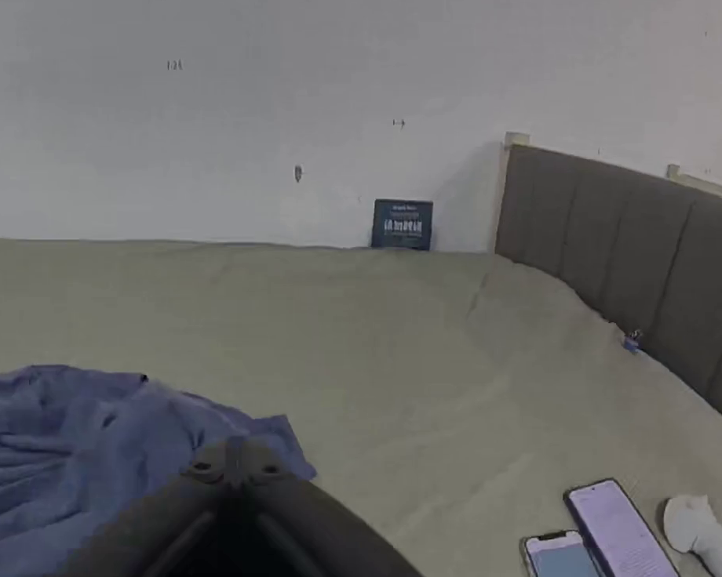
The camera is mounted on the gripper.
| the spot at pixel (151, 126) depth from viewpoint (cm) | 101.1 |
| nearer of the spot at pixel (517, 462) and the spot at pixel (592, 205) | spot at pixel (517, 462) |
| the spot at pixel (140, 457) depth estimate (cm) | 31.8 |
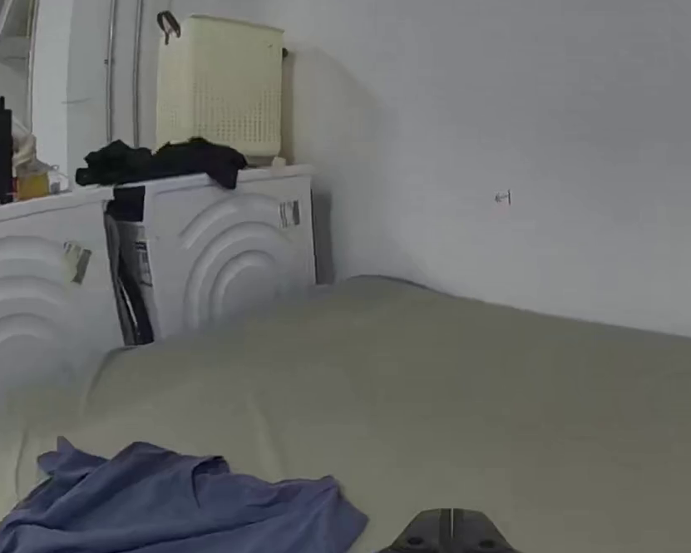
| the spot at pixel (209, 443) depth from viewpoint (cm) | 59.5 |
| nearer of the spot at pixel (123, 388) and the spot at pixel (406, 199) | spot at pixel (123, 388) |
| the spot at pixel (170, 77) depth estimate (cm) | 139.1 |
